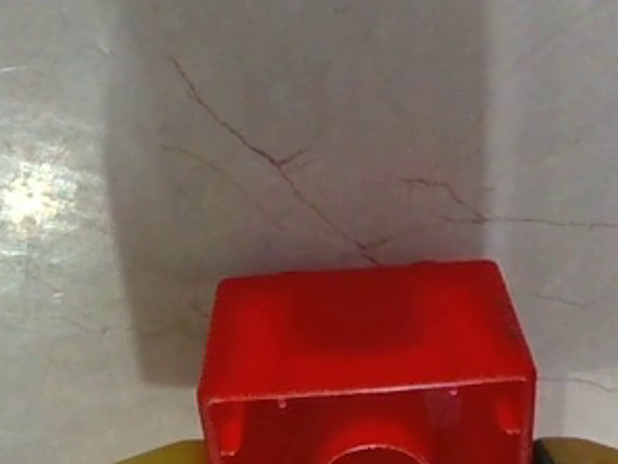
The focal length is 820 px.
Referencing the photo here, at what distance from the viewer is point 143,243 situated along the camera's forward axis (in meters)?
0.10

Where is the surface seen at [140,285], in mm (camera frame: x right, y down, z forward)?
(-20, 6, 100)

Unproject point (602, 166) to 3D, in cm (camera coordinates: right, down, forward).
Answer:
(3.3, -0.7, 9.1)

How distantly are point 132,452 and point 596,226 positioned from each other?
0.07 metres

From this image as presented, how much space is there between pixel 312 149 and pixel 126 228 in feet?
0.08

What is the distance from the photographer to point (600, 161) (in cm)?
9.1

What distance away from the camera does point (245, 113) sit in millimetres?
88

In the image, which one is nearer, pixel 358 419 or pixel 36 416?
pixel 358 419

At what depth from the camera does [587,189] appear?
9.3 centimetres

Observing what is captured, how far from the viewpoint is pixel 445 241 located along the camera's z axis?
0.10 metres

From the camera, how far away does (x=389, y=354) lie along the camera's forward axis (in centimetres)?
8.0

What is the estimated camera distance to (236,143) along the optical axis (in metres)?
0.09

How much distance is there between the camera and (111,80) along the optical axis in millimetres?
87

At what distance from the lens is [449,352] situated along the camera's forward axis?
80 millimetres

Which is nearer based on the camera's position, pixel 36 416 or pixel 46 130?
pixel 46 130

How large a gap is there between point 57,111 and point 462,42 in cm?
4.4

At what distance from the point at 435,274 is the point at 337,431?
2.2cm

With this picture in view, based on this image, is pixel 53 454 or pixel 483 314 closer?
pixel 483 314

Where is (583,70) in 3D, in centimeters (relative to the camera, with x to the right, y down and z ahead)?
(3.0, -1.7, 8.5)

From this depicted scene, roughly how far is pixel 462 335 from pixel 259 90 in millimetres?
33
